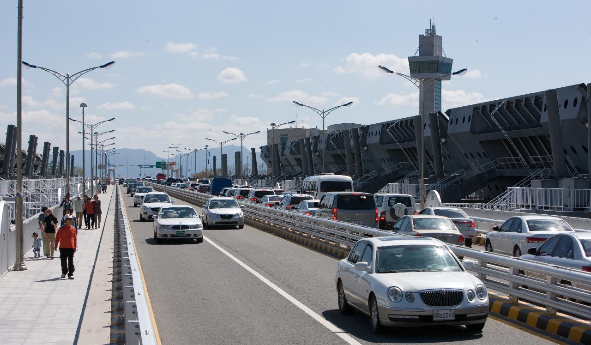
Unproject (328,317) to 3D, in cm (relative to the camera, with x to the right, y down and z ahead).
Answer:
(53, 236, 1136)

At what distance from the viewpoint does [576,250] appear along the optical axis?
488 inches

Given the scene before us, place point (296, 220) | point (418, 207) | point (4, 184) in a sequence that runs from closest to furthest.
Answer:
1. point (296, 220)
2. point (4, 184)
3. point (418, 207)

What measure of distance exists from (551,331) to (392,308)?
96.1 inches

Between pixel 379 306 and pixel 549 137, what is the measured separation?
1671 inches

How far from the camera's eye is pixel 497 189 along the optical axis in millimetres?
61094

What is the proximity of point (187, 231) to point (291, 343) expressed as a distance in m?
16.4

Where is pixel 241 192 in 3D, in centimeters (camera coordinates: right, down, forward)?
(-393, 149, 5094)

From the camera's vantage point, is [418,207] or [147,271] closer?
[147,271]

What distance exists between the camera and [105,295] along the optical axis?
537 inches

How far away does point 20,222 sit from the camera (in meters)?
19.0

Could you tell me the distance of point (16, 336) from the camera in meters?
10.2

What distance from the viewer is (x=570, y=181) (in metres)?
39.8

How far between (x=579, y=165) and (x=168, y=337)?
4283cm

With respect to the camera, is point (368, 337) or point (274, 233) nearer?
point (368, 337)

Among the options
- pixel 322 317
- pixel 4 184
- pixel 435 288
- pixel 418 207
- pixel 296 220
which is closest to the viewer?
pixel 435 288

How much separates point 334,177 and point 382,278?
1054 inches

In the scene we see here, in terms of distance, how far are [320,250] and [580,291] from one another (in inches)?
550

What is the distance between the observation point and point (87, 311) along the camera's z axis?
1169 cm

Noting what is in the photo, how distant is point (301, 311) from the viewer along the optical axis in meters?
11.8

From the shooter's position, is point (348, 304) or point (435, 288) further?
point (348, 304)

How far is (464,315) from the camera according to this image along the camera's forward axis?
9.48m

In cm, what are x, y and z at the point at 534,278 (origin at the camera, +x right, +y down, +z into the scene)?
(386, 171, 1126)
